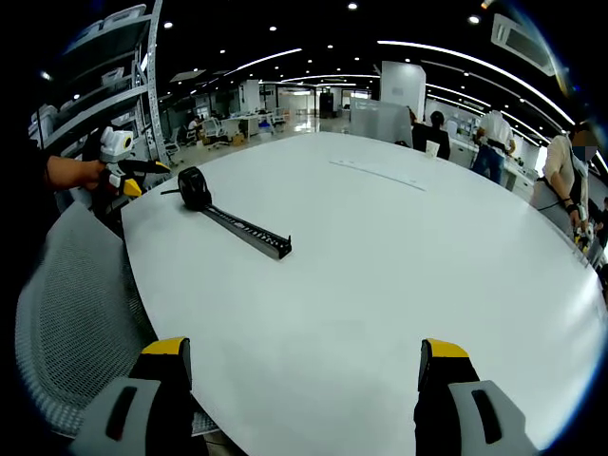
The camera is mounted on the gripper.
1. So how far away from us is the point at (143, 290) in this picture?
208 millimetres
2. distance camera the point at (419, 164)
547 millimetres
3. Which sits closer to the camera, the point at (217, 365) or the point at (437, 281), in this frame?
the point at (217, 365)
4. In this picture, how far from the camera is the point at (232, 400)?
123 millimetres
5. Depth of the point at (206, 108) from the viewer?
4248 millimetres
